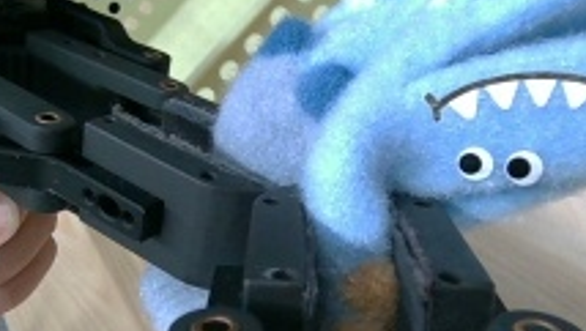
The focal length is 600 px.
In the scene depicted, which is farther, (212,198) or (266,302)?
(212,198)

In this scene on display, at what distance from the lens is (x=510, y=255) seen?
8.61 inches

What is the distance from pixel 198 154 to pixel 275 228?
2.6 cm

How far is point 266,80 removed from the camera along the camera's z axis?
0.362 feet

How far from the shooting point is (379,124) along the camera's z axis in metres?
0.093

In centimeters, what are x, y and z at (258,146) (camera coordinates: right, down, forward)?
(-0.6, -0.3, 10.6)

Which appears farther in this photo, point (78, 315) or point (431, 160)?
point (78, 315)

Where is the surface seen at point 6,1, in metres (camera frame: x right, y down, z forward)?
(-0.079, -0.045, 0.164)

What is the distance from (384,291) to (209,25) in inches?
13.62

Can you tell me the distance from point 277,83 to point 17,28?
0.305 feet

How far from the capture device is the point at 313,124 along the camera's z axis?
10.2 cm

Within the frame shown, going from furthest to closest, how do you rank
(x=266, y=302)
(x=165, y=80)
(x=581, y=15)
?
(x=165, y=80) > (x=581, y=15) > (x=266, y=302)

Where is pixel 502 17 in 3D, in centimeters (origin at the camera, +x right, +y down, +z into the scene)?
(3.2, -2.2, 9.2)

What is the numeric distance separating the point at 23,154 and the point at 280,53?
0.054m

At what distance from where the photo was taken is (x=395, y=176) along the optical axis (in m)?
0.094

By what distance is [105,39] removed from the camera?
0.570 feet

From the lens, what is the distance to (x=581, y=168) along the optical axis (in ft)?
0.273

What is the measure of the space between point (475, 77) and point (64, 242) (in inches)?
13.34

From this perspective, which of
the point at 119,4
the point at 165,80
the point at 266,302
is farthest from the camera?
the point at 119,4

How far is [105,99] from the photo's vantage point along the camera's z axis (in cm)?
16.0

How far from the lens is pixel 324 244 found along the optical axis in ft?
0.298

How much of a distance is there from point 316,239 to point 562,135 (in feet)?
0.125

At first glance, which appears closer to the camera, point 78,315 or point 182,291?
point 182,291
